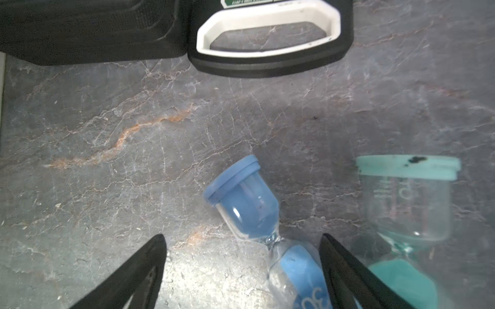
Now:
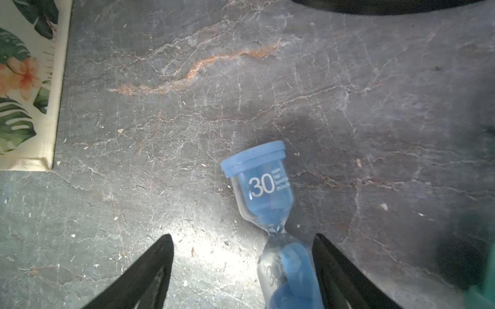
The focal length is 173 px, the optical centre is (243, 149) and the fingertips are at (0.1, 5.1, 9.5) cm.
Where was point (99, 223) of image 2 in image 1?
[42, 306]
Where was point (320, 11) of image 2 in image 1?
[221, 77]
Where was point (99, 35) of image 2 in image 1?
[31, 113]
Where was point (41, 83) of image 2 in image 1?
out of view
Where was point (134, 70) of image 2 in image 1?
[67, 144]
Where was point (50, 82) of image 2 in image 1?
out of view
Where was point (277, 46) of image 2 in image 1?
[190, 110]
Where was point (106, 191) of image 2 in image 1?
[47, 271]
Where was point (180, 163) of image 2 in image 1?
[117, 230]
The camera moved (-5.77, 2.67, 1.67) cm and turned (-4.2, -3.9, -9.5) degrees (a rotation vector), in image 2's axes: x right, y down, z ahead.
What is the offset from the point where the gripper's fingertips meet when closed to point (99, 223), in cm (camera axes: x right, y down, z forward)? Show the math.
In image 1: (42, 306)
Lens distortion: small
Without the rotation = (42, 306) rotated by (4.2, 3.9, 9.5) degrees = (58, 245)
Shift in x = 58 - 99 = -41 px
Pixels from centre = 58 - 243 = -185 px
Depth = (focal length * move right - pixels from centre * move ahead) / shift = (173 * (-5.77) - (-185) * 1.67) / (-41) = (-998.21 - (-308.95)) / (-41) = -689.26 / (-41) = 16.8 cm
Right of the camera: about -14.0 cm
Down from the camera: about 6.7 cm
From the fingertips = (right, down, depth) - fingertips = (-14.0, 6.7, 16.8) - (0.1, 5.1, 9.5) = (-14.1, 1.6, 7.3) cm
Between the fingers? no
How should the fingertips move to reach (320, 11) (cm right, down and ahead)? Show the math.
In image 1: (221, 77)
Lens distortion: small
Without the rotation = (221, 77) rotated by (4.2, 3.9, 9.5) degrees = (246, 60)
Shift in x = 246 - 320 = -74 px
Pixels from centre = 246 - 243 = 3 px
Depth = (focal length * move right - pixels from centre * move ahead) / shift = (173 * (-5.77) - 3 * 1.67) / (-74) = (-998.21 - 5.01) / (-74) = -1003.22 / (-74) = 13.6 cm
Right of the camera: about 6.0 cm
Down from the camera: about -10.1 cm
From the fingertips = (right, down, depth) - fingertips = (6.0, -10.1, 13.6) - (0.1, 5.1, 9.5) = (5.9, -15.2, 4.1) cm
Between the fingers? no
